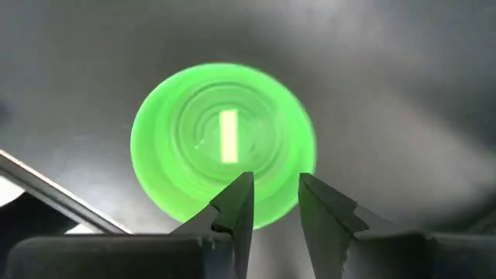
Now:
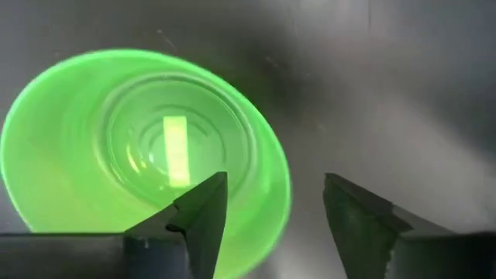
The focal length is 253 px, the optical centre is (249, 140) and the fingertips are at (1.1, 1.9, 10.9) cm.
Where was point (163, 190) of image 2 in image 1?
[218, 167]
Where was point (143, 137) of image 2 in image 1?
[204, 127]
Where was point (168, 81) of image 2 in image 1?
[222, 83]
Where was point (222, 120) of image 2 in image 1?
[260, 110]
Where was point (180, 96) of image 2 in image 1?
[231, 95]
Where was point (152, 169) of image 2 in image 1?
[211, 152]
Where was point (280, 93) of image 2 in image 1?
[299, 91]
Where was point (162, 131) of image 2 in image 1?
[217, 121]
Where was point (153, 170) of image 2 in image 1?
[211, 154]
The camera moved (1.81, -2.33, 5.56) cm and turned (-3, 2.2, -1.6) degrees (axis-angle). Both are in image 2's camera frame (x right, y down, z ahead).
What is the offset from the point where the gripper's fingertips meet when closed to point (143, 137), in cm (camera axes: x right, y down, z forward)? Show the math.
Match in image 1: (204, 127)
Lens distortion: small
With the camera's turn undone = (204, 127) rotated by (3, -2.2, 1.6) degrees = (194, 112)
Parallax in x = 194 − 143 = 51 px
Pixels from centre = 194 − 249 = -55 px
Depth = (focal length × move right − pixels from centre × move ahead) / parallax = (253 × 1.81 − (-55) × 5.56) / 51 = (457.93 − (-305.8)) / 51 = 763.73 / 51 = 15.0 cm
Right of the camera = (x − centre x) × depth / focal length = (143 − 249) × 15.0 / 253 = -6.3 cm
Down from the camera = (y − centre y) × depth / focal length = (137 − 140) × 15.0 / 253 = -0.2 cm
Offset = (right, down, depth) − fingertips = (-6.3, -0.2, 15.0) − (1.1, 1.9, 10.9) = (-7.4, -2.1, 4.1) cm
Would the fingertips close on that exact spot? no
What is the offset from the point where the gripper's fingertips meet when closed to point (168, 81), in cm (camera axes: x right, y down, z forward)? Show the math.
Match in image 1: (222, 83)
Lens distortion: small
With the camera's turn undone = (222, 83) rotated by (3, -2.2, 1.6) degrees = (214, 68)
Parallax in x = 214 − 168 = 46 px
Pixels from centre = 214 − 249 = -35 px
Depth = (focal length × move right − pixels from centre × move ahead) / parallax = (253 × 1.81 − (-35) × 5.56) / 46 = (457.93 − (-194.6)) / 46 = 652.53 / 46 = 14.2 cm
Right of the camera = (x − centre x) × depth / focal length = (168 − 249) × 14.2 / 253 = -4.5 cm
Down from the camera = (y − centre y) × depth / focal length = (81 − 140) × 14.2 / 253 = -3.3 cm
Offset = (right, down, depth) − fingertips = (-4.5, -3.3, 14.2) − (1.1, 1.9, 10.9) = (-5.6, -5.2, 3.3) cm
Would the fingertips close on that exact spot? no
